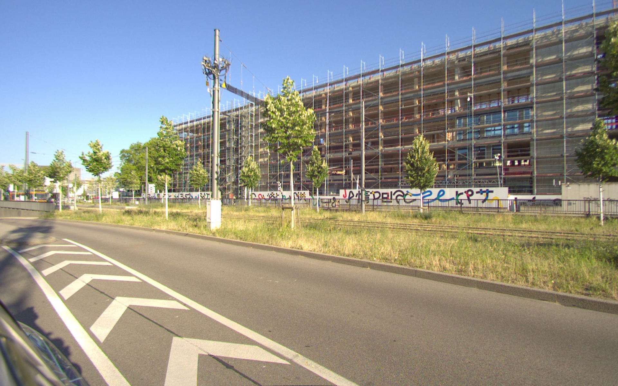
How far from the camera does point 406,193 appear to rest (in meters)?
38.8

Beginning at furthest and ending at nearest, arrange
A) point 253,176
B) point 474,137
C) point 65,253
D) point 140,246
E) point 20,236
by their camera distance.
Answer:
point 474,137 > point 253,176 > point 20,236 > point 140,246 > point 65,253

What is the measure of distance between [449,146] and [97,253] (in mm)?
40881

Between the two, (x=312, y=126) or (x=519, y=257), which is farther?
(x=312, y=126)

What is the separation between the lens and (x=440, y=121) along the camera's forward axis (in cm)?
4352

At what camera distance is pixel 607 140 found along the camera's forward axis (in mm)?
17714

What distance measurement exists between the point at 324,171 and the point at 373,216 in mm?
7527

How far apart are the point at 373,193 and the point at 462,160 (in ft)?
42.5

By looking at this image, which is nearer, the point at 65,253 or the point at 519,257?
the point at 519,257

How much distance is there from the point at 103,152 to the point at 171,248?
67.0 feet

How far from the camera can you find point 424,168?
23850mm

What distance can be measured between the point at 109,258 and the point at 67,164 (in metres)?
30.4

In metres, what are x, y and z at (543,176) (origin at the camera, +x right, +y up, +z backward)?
(26.70, 1.65, -35.78)

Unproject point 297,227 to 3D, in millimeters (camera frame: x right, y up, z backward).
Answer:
(-262, -1377, -12787)

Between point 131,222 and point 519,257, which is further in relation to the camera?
point 131,222

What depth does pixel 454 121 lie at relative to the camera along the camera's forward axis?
42.2 meters

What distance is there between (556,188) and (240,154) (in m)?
56.6

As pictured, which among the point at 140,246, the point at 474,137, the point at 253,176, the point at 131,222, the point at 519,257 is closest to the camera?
the point at 519,257

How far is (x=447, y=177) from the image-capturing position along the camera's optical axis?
135ft

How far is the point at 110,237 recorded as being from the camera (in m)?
12.5

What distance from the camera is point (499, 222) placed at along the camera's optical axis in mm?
19929

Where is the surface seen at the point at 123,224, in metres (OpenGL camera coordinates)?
(-9.71, -1.71, -17.22)

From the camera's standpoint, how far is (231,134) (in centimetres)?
6602
